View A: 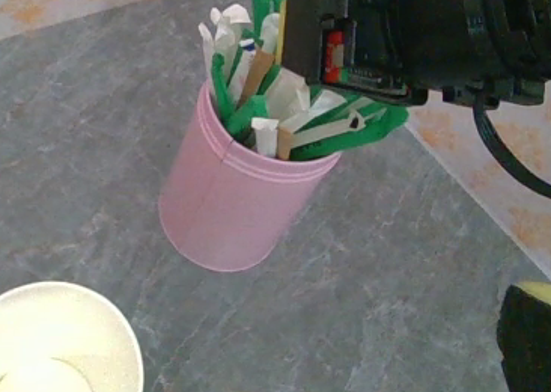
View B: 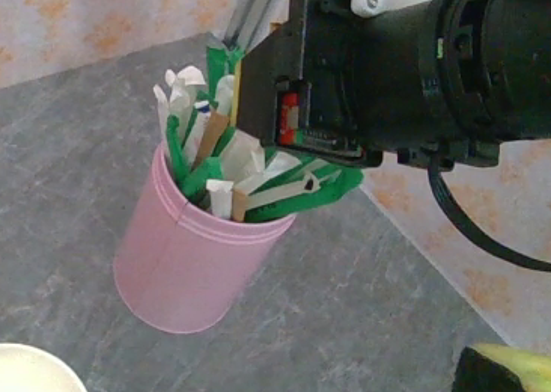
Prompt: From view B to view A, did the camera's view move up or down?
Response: Down.

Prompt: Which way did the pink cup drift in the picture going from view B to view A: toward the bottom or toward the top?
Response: Toward the top.

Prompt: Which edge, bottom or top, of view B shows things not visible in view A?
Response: Top.

